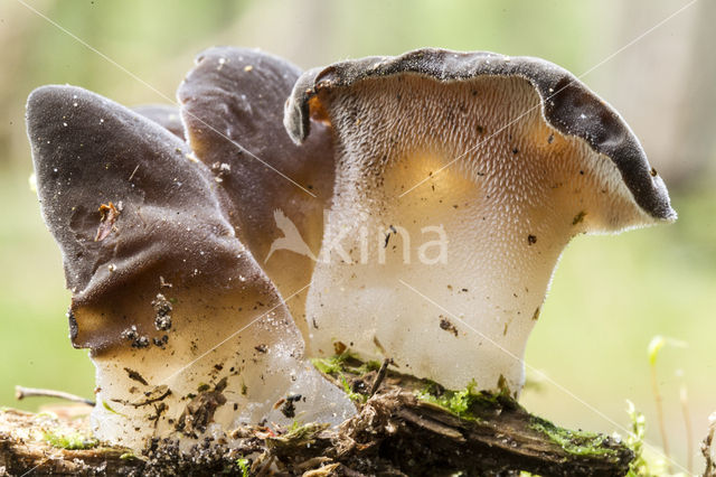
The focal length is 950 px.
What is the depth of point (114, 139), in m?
0.12
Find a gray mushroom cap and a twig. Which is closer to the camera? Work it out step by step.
Gray mushroom cap: pixel (472, 65), depth: about 11.2 cm
Twig: pixel (48, 394), depth: about 14.1 cm
Depths: 11.2 < 14.1
Closer: gray mushroom cap
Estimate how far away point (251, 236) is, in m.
0.13
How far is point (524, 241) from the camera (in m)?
0.13
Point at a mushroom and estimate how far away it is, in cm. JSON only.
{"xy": [459, 203], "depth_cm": 12.8}
